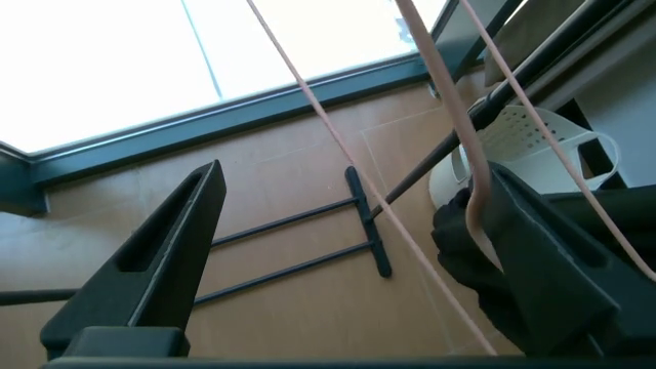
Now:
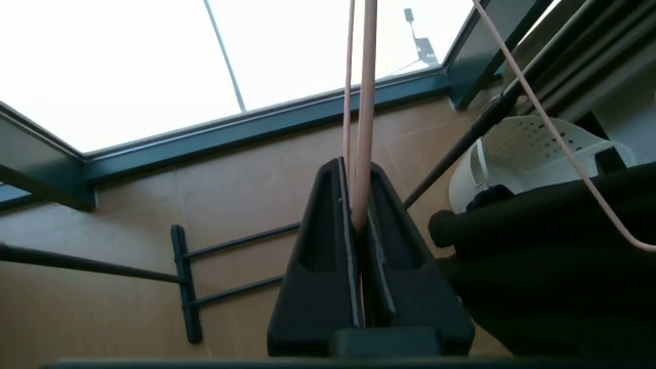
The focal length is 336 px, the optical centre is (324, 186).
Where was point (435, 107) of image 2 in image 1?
[414, 94]
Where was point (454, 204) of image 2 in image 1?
[436, 201]
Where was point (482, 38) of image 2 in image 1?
[463, 22]
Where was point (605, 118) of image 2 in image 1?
[587, 106]
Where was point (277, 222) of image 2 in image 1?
[248, 223]
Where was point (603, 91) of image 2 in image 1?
[587, 79]
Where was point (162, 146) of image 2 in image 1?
[120, 142]
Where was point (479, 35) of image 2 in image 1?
[460, 18]
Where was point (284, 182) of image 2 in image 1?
[255, 179]
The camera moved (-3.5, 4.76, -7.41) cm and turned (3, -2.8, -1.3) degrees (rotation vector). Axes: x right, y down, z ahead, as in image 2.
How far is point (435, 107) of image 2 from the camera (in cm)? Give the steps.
Same point in image 1: (414, 94)
Lens distortion: small
Corrected for the turn = (414, 94) rotated by (-3, 2.8, 1.3) degrees = (432, 114)
Shift in y = 114 - 107 = 7 px, too small to triangulate
Estimated depth ~ 145.2 cm
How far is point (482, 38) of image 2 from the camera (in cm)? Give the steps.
Same point in image 1: (463, 22)
Lens distortion: small
Corrected for the turn = (463, 22) rotated by (-3, 2.8, 1.3) degrees = (483, 43)
Shift in y = 43 - 38 = 5 px, too small to triangulate
Estimated depth ~ 120.8 cm
